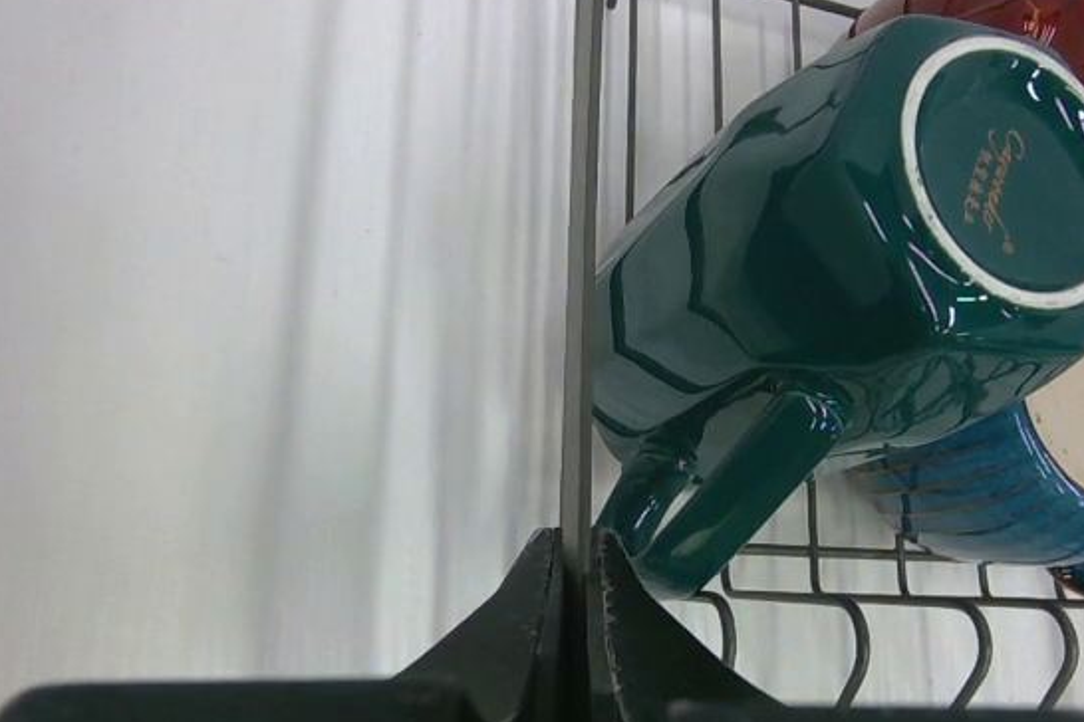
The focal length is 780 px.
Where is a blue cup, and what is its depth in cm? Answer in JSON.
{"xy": [1073, 479], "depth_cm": 18.1}
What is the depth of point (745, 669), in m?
0.240
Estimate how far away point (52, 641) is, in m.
0.190
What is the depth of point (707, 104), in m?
0.272
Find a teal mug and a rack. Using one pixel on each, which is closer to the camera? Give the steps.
Teal mug: pixel (892, 248), depth ≈ 11.8 cm
Rack: pixel (898, 556), depth ≈ 25.9 cm
Comparison: 11.8 < 25.9
Closer: teal mug
